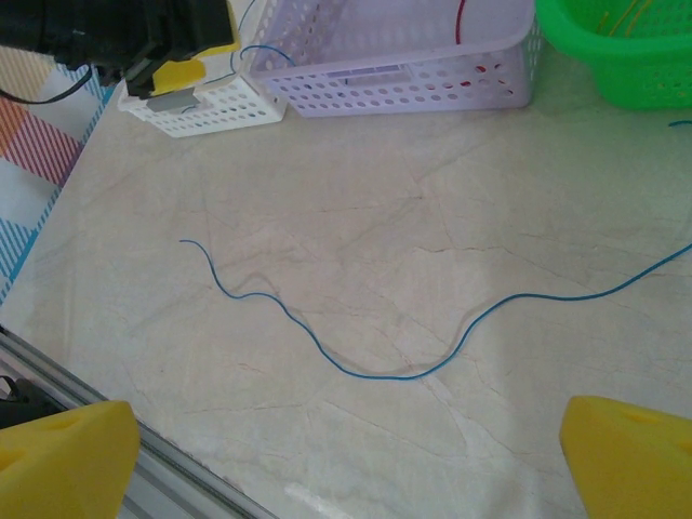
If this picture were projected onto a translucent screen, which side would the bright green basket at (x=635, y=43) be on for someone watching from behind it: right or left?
Left

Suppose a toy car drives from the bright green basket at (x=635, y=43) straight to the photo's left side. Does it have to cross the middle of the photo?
Yes

